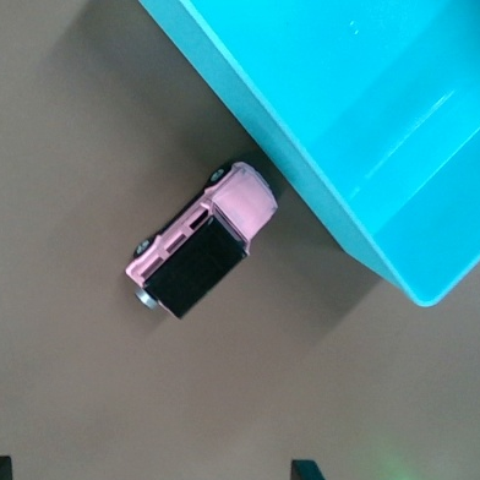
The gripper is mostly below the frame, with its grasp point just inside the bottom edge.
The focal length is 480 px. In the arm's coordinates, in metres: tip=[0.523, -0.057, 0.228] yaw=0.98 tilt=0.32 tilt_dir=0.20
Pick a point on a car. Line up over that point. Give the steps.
Car: at (176, 266)
Spot straight below the gripper: (102, 277)
Error right in the picture ≈ 0.051 m
Error up in the picture ≈ 0.017 m
Picture right, in the arm's axes = (cos(yaw), sin(yaw)) = (cos(0.98), sin(0.98)) = (0.557, 0.830)
Picture up, in the arm's axes = (-sin(yaw), cos(yaw)) = (-0.830, 0.557)
Move = error right × picture right + error up × picture up = 0.051 × (0.557, 0.830) + 0.017 × (-0.830, 0.557) = (0.014, 0.052) m
Target = tip + move = (0.523, -0.057) + (0.014, 0.052) = (0.537, -0.005) m
Distance to move = √(0.014² + 0.052²) = 0.054 m
Already lined up (within 0.02 m)? 0.054 ≥ 0.02, so no
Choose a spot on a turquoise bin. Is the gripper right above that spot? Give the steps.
Turquoise bin: at (416, 119)
Spot straight below the gripper: (102, 277)
Error right in the picture ≈ 0.272 m
Error up in the picture ≈ 0.116 m
Picture right, in the arm's axes = (cos(yaw), sin(yaw)) = (cos(0.98), sin(0.98)) = (0.557, 0.830)
Picture up, in the arm's axes = (-sin(yaw), cos(yaw)) = (-0.830, 0.557)
Move = error right × picture right + error up × picture up = 0.272 × (0.557, 0.830) + 0.116 × (-0.830, 0.557) = (0.055, 0.290) m
Target = tip + move = (0.523, -0.057) + (0.055, 0.290) = (0.578, 0.233) m
Distance to move = √(0.055² + 0.290²) = 0.295 m
Lined up (within 0.02 m)? 0.295 ≥ 0.02, so no
